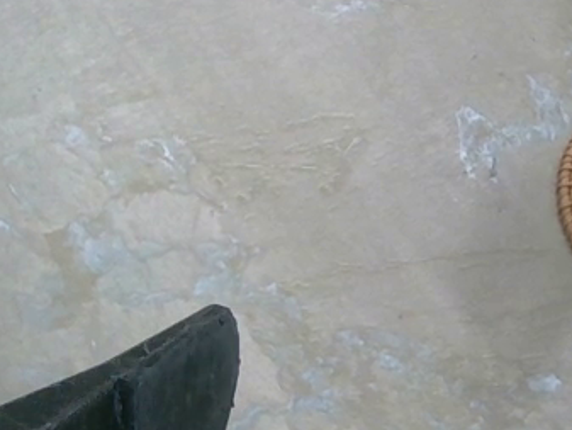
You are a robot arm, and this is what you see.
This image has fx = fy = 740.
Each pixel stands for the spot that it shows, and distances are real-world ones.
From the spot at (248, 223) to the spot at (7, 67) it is 11 cm.
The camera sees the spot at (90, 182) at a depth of 32 cm.
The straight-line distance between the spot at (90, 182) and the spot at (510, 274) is 18 cm.
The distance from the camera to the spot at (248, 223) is 32 cm.
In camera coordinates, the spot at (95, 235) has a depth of 31 cm.
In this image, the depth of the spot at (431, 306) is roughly 31 cm.
